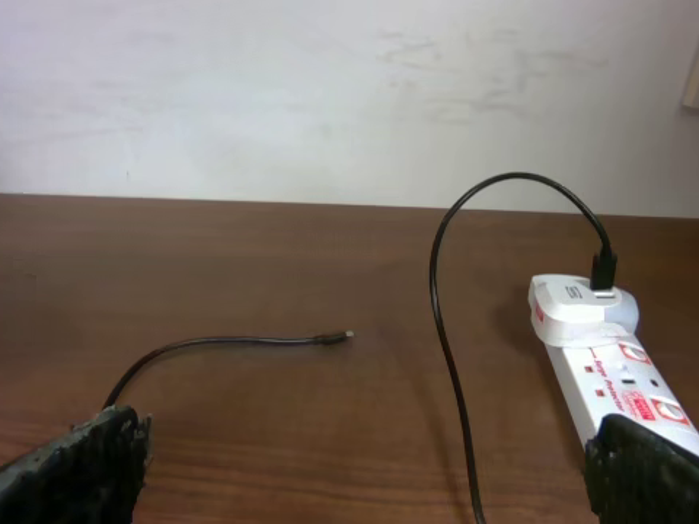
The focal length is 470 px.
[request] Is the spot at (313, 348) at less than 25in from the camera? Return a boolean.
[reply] True
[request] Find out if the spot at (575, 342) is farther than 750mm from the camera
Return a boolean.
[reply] False
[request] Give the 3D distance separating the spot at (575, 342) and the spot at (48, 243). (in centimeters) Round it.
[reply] 54cm
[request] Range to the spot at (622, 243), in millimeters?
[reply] 532mm
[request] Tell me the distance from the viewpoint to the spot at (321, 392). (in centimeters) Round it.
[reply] 34cm
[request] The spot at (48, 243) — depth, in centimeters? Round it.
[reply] 54cm
